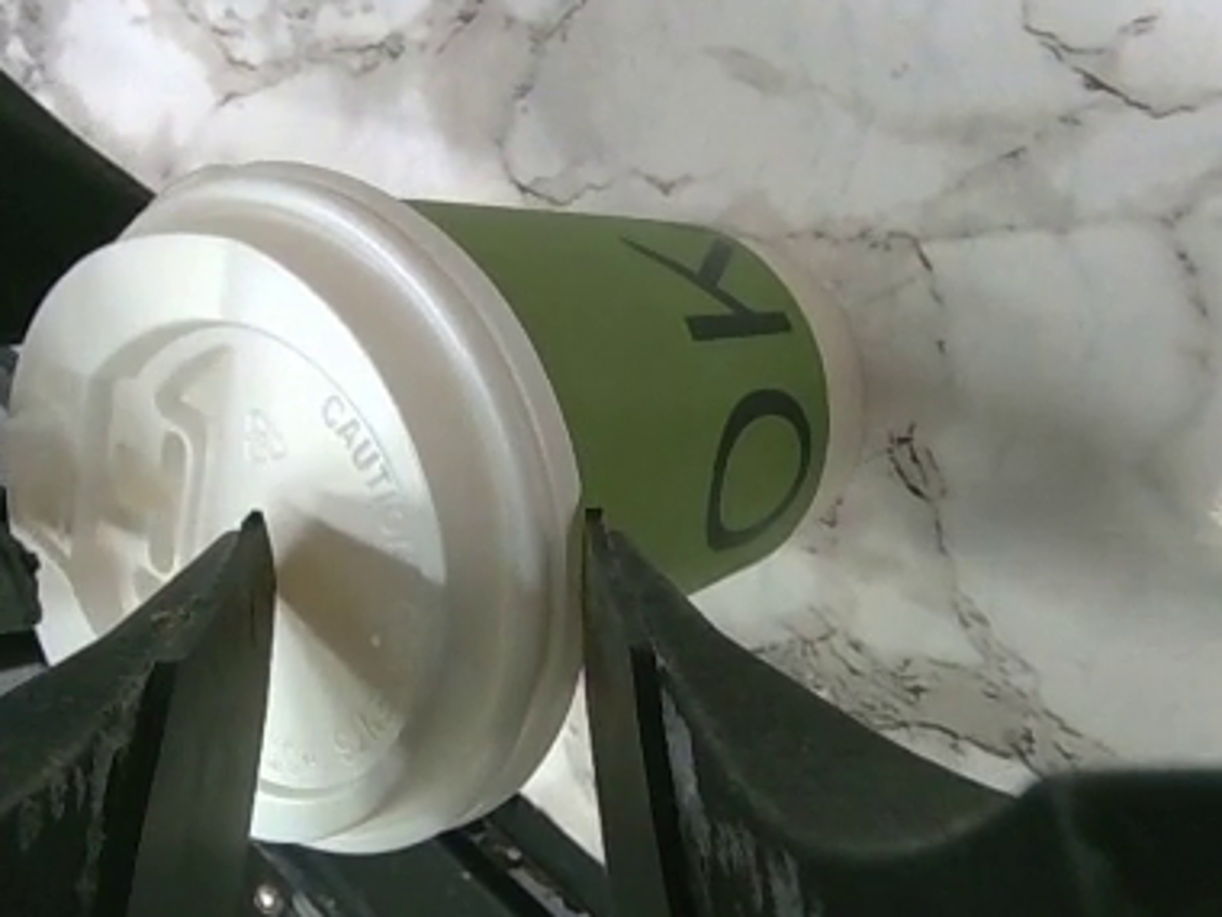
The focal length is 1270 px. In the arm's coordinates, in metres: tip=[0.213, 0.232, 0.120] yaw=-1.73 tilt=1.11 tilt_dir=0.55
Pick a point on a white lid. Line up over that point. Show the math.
White lid: at (287, 349)
Going straight down, the gripper lands at: (426, 553)
Offset right in the picture ≈ -0.008 m
Offset up in the picture ≈ 0.024 m
Picture right, in the arm's axes = (cos(yaw), sin(yaw)) = (cos(-1.73), sin(-1.73)) = (-0.159, -0.987)
Picture up, in the arm's axes = (-sin(yaw), cos(yaw)) = (0.987, -0.159)
Move = offset right × picture right + offset up × picture up = -0.008 × (-0.159, -0.987) + 0.024 × (0.987, -0.159) = (0.025, 0.004) m
Target = tip + move = (0.213, 0.232) + (0.025, 0.004) = (0.238, 0.236) m
Distance to move = √(0.025² + 0.004²) = 0.025 m
Already lined up (within 0.02 m)? 0.025 ≥ 0.02, so no
